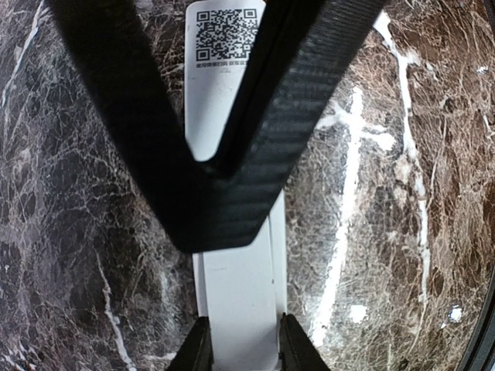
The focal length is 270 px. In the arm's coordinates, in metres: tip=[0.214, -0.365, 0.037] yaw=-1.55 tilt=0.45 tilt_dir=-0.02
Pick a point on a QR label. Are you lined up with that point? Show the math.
QR label: at (226, 34)
Spot straight below the gripper: (247, 327)
Error right in the image ≈ -0.006 m
Error up in the image ≈ 0.115 m
Image right, in the arm's axes = (cos(yaw), sin(yaw)) = (cos(-1.55), sin(-1.55)) = (0.021, -1.000)
Image up, in the arm's axes = (-sin(yaw), cos(yaw)) = (1.000, 0.021)
Move = error right · image right + error up · image up = -0.006 · (0.021, -1.000) + 0.115 · (1.000, 0.021) = (0.115, 0.008) m
Target = tip + move = (0.214, -0.365) + (0.115, 0.008) = (0.329, -0.357) m
Distance to move = √(0.115² + 0.008²) = 0.115 m
Lined up (within 0.02 m)? 0.115 ≥ 0.02, so no
